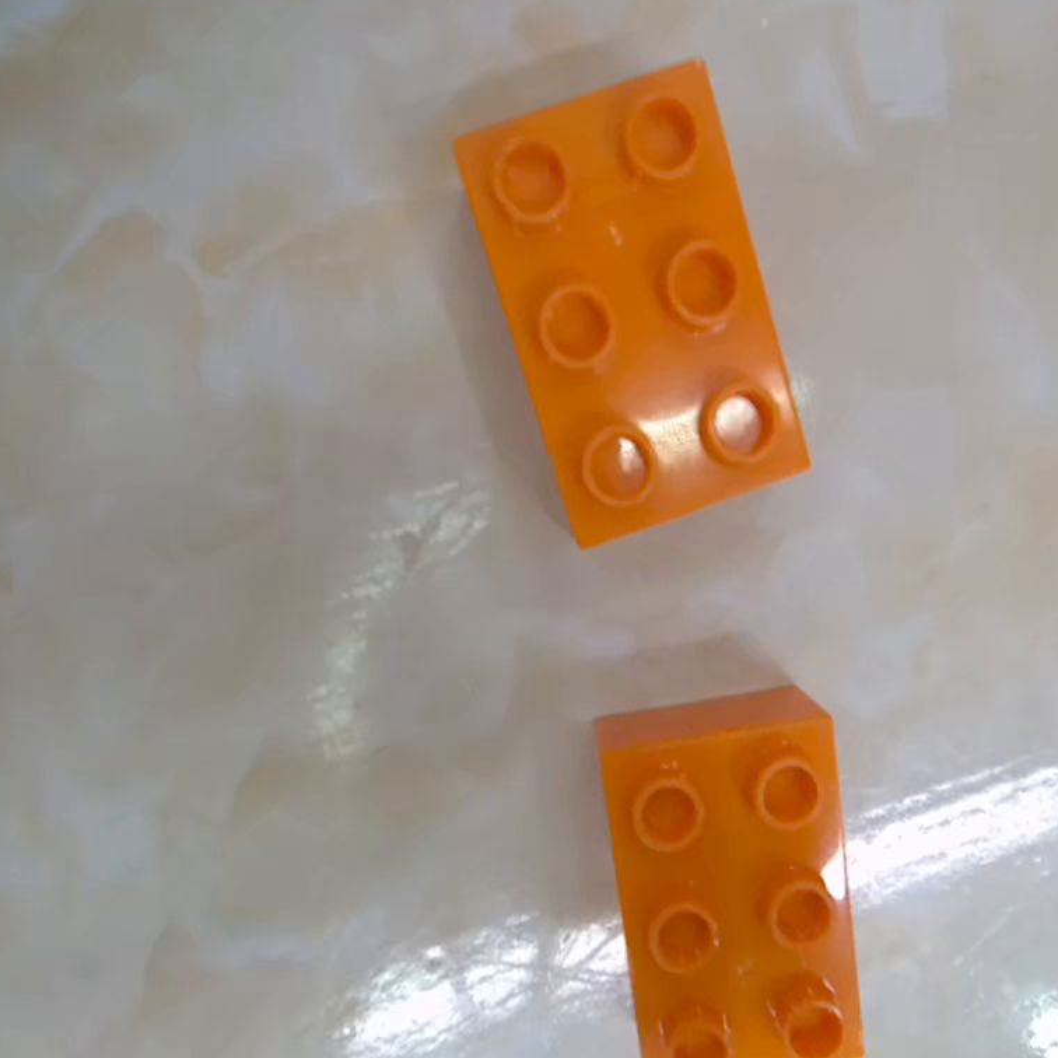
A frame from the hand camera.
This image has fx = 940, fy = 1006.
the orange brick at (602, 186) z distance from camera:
11 centimetres
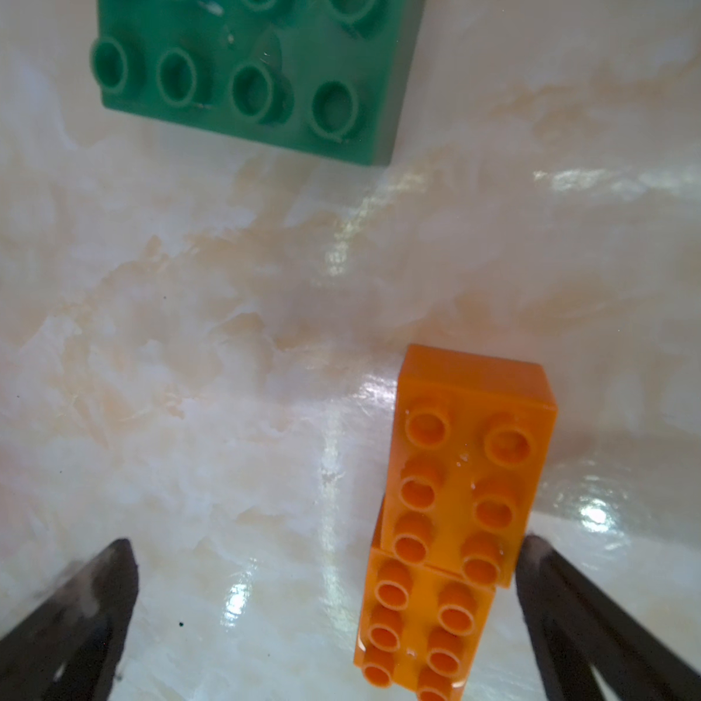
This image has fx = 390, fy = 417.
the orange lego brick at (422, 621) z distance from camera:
11 centimetres
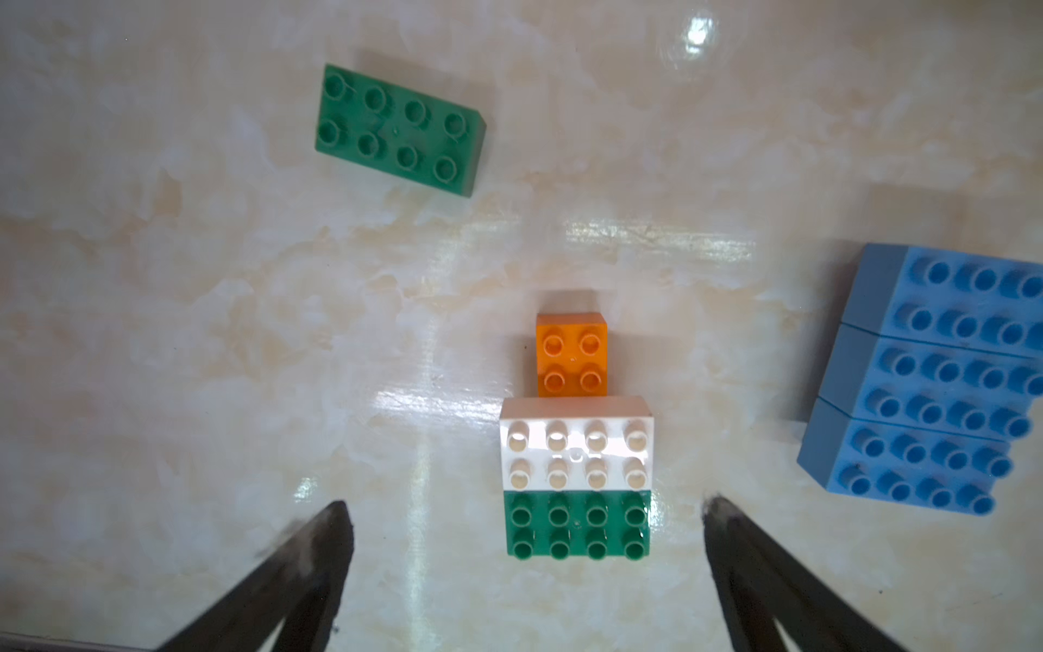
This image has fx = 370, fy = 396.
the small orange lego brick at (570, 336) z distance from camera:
16 centimetres
